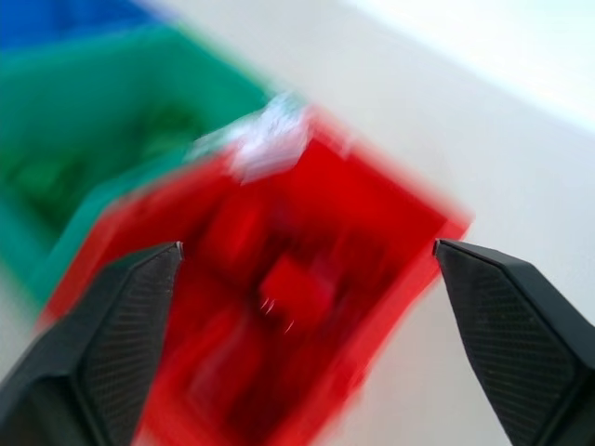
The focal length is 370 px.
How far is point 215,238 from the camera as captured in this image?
196mm

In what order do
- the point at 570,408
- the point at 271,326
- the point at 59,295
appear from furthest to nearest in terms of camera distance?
the point at 271,326
the point at 59,295
the point at 570,408

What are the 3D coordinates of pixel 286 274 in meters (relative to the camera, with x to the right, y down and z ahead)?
(-0.003, 0.028, 0.196)

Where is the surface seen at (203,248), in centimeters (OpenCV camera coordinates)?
(-4.6, 1.4, 19.3)

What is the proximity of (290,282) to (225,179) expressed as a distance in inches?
2.50

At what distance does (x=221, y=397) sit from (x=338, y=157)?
0.466ft

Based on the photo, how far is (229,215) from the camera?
8.03 inches

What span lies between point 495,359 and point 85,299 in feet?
0.261

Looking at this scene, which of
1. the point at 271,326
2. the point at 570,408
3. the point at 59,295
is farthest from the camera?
the point at 271,326

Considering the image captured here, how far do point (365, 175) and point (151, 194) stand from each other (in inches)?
4.64

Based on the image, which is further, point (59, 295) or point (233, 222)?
point (233, 222)

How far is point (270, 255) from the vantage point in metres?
0.201

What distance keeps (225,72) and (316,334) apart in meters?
0.188

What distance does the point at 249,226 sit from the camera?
0.202 meters

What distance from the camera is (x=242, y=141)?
7.84 inches

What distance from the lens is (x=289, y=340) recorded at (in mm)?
176

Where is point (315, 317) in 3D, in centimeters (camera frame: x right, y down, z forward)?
(1.2, 4.8, 18.5)

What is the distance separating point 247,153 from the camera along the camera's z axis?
197 millimetres

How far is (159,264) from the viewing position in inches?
3.39

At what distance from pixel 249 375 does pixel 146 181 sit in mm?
98

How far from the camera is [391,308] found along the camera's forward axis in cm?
16.3

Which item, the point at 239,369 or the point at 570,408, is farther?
the point at 239,369
